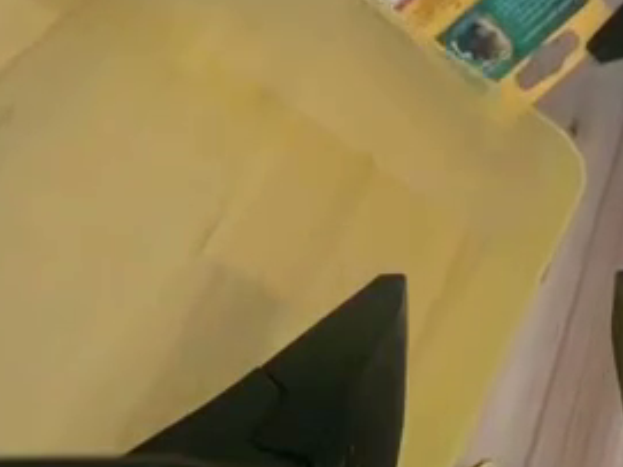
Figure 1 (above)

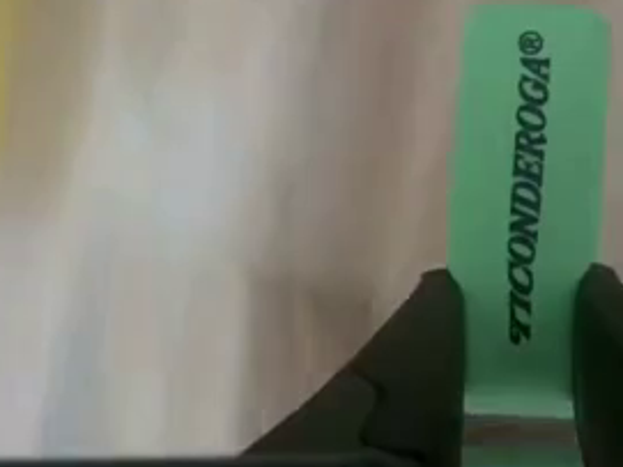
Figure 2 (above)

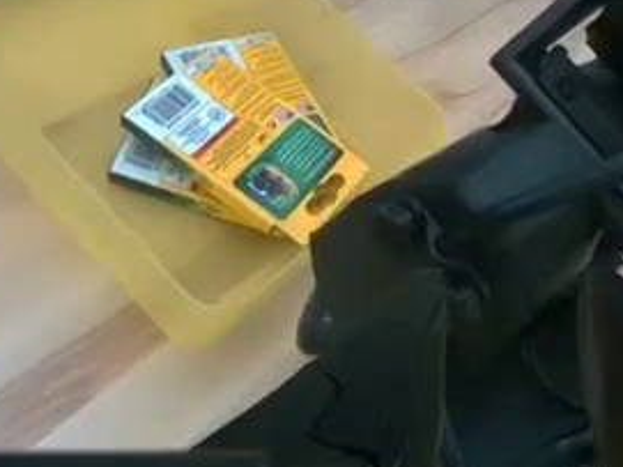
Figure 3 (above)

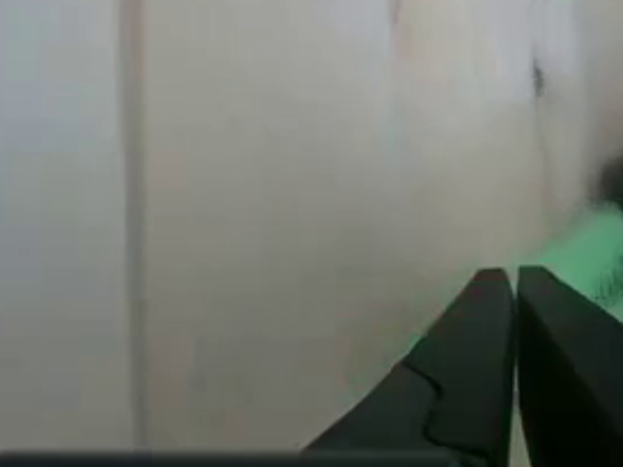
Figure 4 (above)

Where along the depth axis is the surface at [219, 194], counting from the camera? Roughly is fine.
Around 11 cm.
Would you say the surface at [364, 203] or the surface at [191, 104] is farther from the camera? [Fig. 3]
The more distant is the surface at [191, 104].
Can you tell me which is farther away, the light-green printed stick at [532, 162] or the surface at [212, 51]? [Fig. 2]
I think the surface at [212, 51].
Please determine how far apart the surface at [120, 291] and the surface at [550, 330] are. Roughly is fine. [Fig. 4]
Roughly 5 cm in a straight line.
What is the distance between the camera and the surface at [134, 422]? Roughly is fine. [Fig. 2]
About 23 cm.
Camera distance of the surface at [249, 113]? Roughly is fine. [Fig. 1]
It's 30 cm away.
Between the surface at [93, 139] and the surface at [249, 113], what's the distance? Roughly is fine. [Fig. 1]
Approximately 6 cm.
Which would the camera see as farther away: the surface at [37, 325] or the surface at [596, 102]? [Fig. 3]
Farther: the surface at [37, 325]
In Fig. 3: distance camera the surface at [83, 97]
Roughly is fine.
It's about 44 cm away.
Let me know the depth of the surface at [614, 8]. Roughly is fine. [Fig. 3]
21 cm, roughly.
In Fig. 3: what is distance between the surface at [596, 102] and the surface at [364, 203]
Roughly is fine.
8 cm
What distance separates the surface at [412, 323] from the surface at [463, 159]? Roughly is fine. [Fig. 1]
Close to 7 cm.
